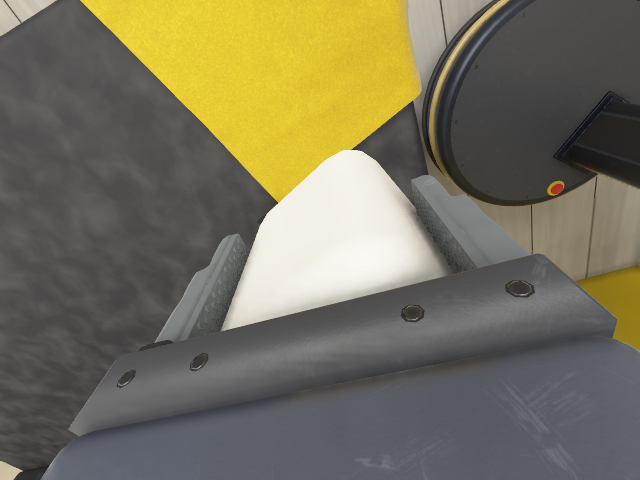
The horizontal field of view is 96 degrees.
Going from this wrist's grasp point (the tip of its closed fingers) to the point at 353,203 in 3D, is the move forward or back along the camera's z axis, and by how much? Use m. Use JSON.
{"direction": "back", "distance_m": 0.055}

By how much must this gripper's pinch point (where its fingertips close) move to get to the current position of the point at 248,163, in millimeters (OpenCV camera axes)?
(-92, -86, 202)

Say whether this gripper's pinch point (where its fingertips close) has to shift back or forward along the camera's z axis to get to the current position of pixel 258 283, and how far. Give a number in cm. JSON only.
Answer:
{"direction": "back", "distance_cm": 4.7}

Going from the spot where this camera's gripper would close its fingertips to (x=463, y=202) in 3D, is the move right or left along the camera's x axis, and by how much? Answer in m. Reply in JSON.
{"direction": "right", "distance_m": 0.051}

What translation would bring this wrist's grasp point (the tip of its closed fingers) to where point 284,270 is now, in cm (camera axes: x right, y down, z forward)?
(-1.5, 2.0, -5.7)

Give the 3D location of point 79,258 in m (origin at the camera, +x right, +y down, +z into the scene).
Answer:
(-0.368, 0.028, 0.441)

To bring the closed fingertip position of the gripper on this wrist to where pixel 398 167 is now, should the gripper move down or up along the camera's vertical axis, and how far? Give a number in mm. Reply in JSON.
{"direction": "up", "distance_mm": 83}

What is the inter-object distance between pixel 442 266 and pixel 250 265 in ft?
0.267

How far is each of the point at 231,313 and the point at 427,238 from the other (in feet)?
0.267

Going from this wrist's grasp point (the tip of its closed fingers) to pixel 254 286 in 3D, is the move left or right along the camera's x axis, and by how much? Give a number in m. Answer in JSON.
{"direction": "left", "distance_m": 0.028}

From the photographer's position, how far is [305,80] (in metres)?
0.311

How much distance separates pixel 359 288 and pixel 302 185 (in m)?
0.099

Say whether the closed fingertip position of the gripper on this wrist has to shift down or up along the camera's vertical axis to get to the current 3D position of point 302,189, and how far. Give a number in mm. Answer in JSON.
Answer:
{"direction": "up", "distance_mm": 18}

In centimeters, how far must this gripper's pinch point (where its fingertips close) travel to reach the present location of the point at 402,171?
24.8

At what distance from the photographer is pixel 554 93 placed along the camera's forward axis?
2.472 ft

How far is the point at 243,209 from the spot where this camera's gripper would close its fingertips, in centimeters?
26.6

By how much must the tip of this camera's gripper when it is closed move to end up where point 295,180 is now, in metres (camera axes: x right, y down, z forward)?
(-0.035, -0.067, 0.214)

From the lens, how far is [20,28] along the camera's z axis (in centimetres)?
29.2

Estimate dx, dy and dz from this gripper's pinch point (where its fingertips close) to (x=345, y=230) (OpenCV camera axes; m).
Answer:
(0.005, 0.006, -0.067)

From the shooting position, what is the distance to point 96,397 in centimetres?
7.0
